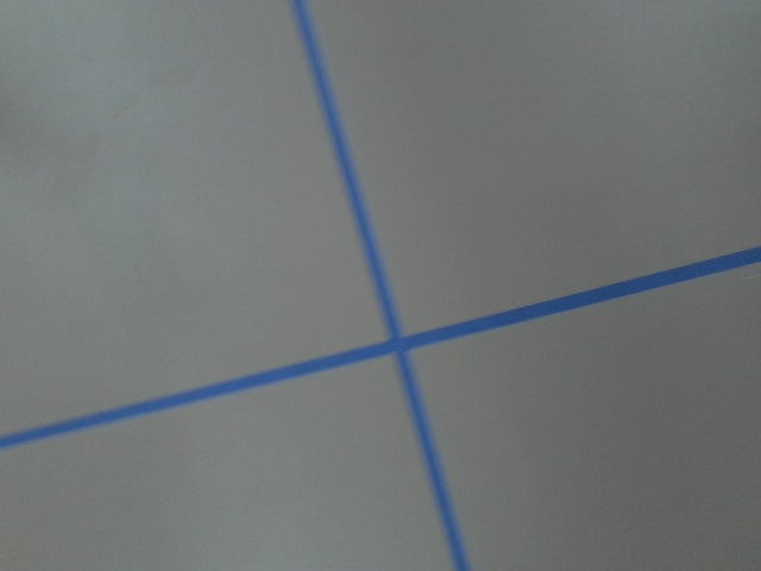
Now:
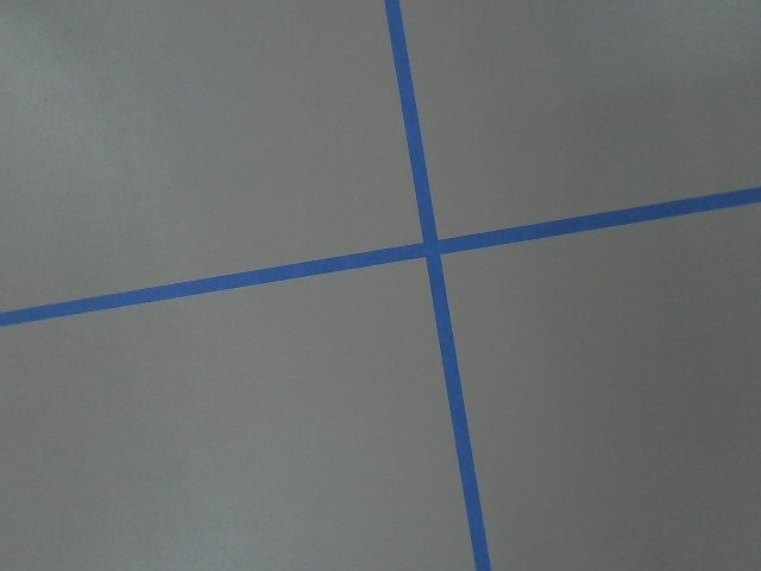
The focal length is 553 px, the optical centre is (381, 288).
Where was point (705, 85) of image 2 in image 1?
[703, 142]
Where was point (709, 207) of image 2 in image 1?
[716, 264]
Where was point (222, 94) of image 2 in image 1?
[241, 190]
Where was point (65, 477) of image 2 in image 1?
[125, 547]
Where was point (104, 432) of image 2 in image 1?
[156, 505]
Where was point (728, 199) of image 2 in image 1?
[735, 254]
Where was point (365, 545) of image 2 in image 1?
out of view
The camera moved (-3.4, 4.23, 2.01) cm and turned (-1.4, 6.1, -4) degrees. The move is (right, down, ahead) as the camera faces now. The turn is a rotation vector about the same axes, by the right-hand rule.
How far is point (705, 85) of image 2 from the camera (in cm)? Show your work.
Same point in image 1: (703, 142)
Lens distortion: small
Without the rotation = (703, 142) rotated by (1.4, -6.1, 4) degrees = (639, 156)
Shift in y = 156 − 85 = 71 px
Pixels from centre = 156 − 288 = -132 px
Depth = (focal length × move down − pixels from centre × move ahead) ÷ shift = (553 × 4.23 − (-132) × 2.01) ÷ 71 = (2339.19 − (-265.32)) ÷ 71 = 2604.51 ÷ 71 = 36.7 cm
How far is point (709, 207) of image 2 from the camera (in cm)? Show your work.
Same point in image 1: (716, 264)
Lens distortion: small
Without the rotation = (716, 264) rotated by (1.4, -6.1, 4) degrees = (642, 272)
Shift in x = 642 − 709 = -67 px
Pixels from centre = 642 − 381 = 261 px
Depth = (focal length × move right − pixels from centre × move ahead) ÷ shift = (553 × (-3.4) − 261 × 2.01) ÷ (-67) = (-1880.2 − 524.61) ÷ (-67) = -2404.81 ÷ (-67) = 35.9 cm
